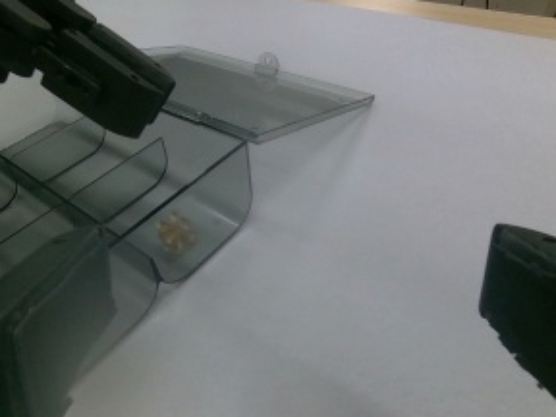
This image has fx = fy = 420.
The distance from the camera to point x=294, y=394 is 14.4 cm.
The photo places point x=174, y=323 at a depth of 16.8 cm.
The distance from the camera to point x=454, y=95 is 27.5 cm.
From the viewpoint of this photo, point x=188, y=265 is 18.2 cm away.
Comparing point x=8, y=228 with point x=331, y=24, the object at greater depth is point x=331, y=24.
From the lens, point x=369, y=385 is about 14.5 cm away.
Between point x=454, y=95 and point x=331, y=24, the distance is 15.1 cm.
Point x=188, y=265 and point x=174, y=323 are 2.6 cm apart.
